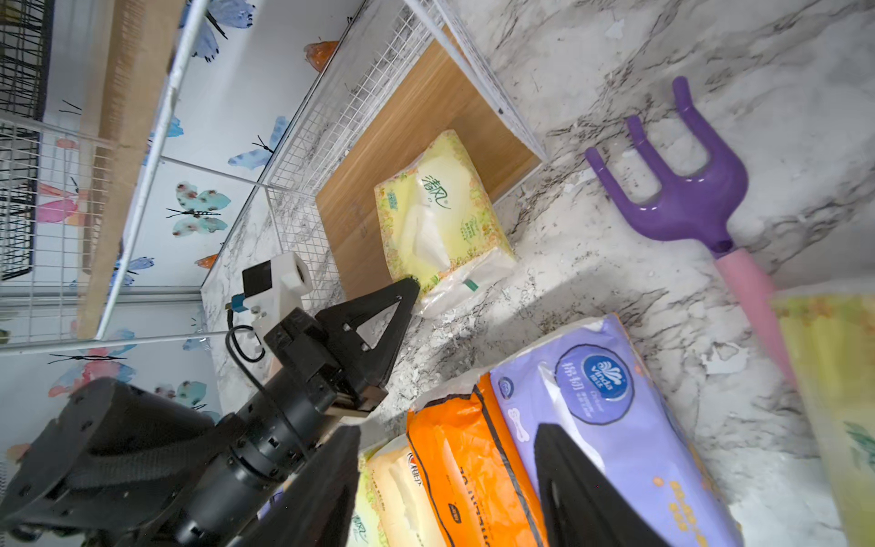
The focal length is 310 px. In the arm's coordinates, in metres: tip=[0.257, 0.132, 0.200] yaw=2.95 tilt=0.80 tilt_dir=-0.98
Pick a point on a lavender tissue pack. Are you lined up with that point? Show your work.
Lavender tissue pack: at (579, 382)
Spot straight below the gripper: (559, 366)
Error right in the image ≈ 0.013 m
Error up in the image ≈ -0.008 m
Image right, in the arm's axes = (cos(yaw), sin(yaw)) = (cos(2.95), sin(2.95)) = (-0.982, 0.190)
Image up, in the arm's axes = (-sin(yaw), cos(yaw)) = (-0.190, -0.982)
Move = error right · image right + error up · image up = 0.013 · (-0.982, 0.190) + (-0.008) · (-0.190, -0.982) = (-0.011, 0.010) m
New position = tip + move = (0.257, 0.132) + (-0.011, 0.010) = (0.246, 0.142) m
Length of the move = √((-0.011)² + 0.010²) = 0.015 m
Lined up (within 0.02 m)? 0.015 < 0.02, so yes
